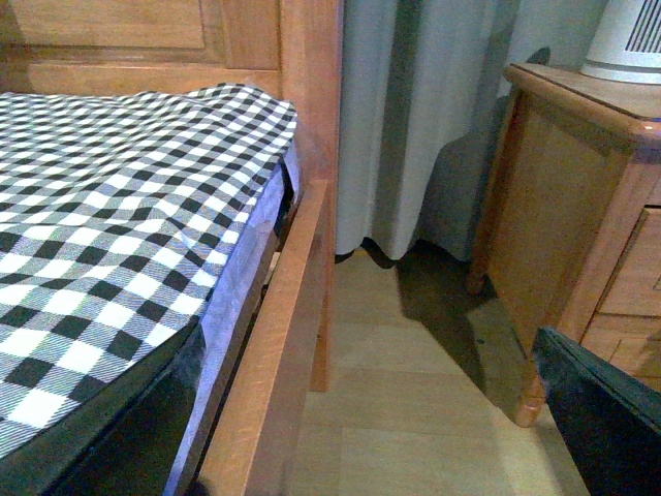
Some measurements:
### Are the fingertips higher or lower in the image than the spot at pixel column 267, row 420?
higher

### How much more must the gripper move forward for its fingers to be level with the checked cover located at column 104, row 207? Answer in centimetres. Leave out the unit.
13.5

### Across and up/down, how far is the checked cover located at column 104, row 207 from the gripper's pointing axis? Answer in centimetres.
left 13.5, down 2.3

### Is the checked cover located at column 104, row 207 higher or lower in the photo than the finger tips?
higher

